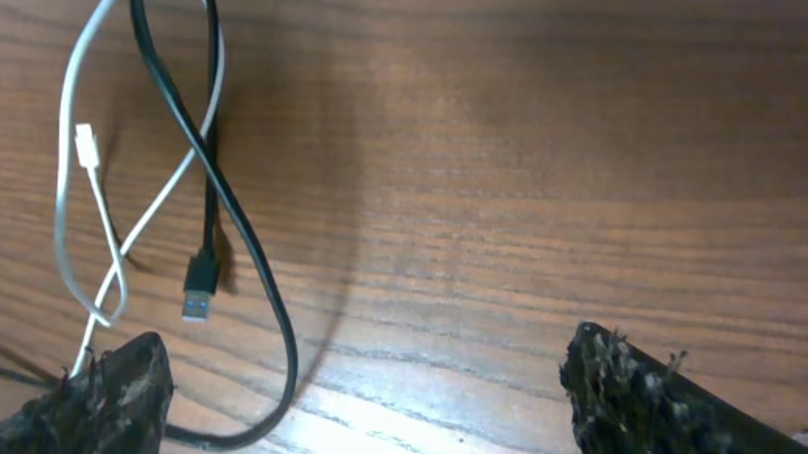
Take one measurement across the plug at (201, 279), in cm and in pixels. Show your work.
Physical size ≈ 3.3 cm
Edges: (191, 319), (208, 253)
Size in the image = √((208 − 191)² + (319 − 253)²) = 68 px
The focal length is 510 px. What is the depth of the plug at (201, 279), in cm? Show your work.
Distance = focal length × physical size ÷ size in the image = 510 × 3.3 ÷ 68 = 24.8 cm
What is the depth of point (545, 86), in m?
0.22
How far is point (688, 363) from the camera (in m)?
0.20
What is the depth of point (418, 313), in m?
0.23
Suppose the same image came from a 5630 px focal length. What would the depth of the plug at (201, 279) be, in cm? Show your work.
Distance = focal length × physical size ÷ size in the image = 5630 × 3.3 ÷ 68 = 273.2 cm
